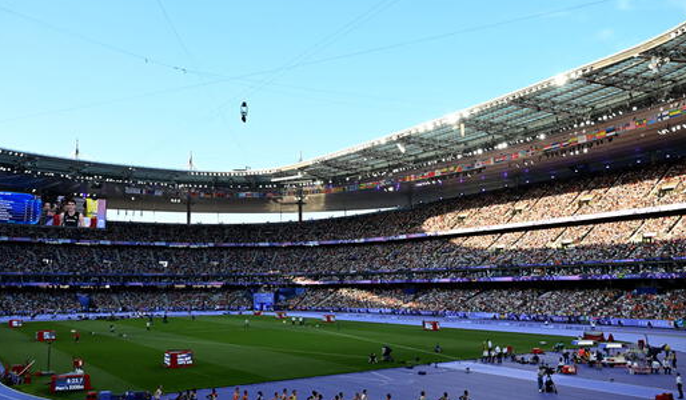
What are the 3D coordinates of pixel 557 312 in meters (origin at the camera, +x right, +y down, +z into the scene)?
(21.85, 11.53, 57.23)

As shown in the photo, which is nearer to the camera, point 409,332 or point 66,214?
point 409,332

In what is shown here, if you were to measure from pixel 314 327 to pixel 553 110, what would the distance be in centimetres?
3020

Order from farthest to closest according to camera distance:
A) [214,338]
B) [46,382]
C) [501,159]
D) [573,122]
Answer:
1. [501,159]
2. [573,122]
3. [214,338]
4. [46,382]

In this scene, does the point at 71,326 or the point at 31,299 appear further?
the point at 31,299

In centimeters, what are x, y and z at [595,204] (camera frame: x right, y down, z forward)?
(2850, 52, 6337)

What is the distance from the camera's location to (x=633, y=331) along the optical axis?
1844 inches

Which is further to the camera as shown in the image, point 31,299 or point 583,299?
point 31,299

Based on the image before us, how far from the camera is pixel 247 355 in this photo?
3438 cm

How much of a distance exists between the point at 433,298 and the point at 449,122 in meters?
28.2

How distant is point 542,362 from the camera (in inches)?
1229

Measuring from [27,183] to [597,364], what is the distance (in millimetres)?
76307

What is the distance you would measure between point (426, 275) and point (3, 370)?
54622mm

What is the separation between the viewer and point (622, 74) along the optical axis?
42.8 meters

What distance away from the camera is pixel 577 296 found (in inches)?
2291

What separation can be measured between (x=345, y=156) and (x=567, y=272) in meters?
28.1

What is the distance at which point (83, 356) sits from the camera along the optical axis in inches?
1309

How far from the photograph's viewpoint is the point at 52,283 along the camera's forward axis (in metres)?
76.4

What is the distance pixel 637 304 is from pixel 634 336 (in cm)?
1079

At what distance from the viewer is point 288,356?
34.1m

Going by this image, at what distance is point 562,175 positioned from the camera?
75425mm

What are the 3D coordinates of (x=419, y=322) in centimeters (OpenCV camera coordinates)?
(846, 1353, 6121)

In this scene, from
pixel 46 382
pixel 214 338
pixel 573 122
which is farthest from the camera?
pixel 573 122
